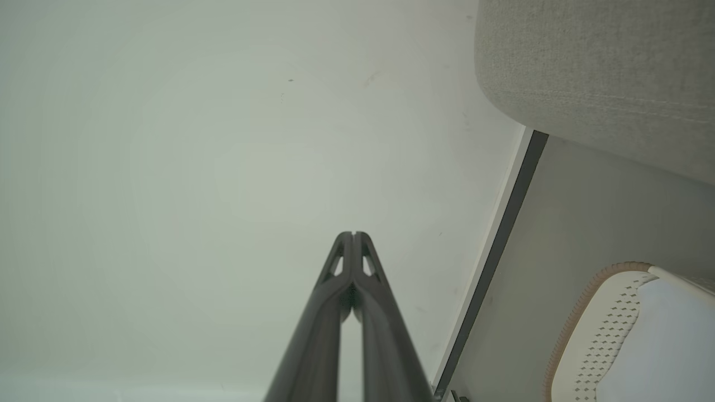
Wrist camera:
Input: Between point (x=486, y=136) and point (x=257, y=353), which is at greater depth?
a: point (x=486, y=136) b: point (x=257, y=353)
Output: b
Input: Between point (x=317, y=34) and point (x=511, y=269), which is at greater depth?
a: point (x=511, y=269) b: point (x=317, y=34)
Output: a
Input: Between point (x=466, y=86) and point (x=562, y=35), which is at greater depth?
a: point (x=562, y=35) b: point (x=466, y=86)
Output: b
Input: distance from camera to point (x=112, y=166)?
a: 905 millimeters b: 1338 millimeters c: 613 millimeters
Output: c
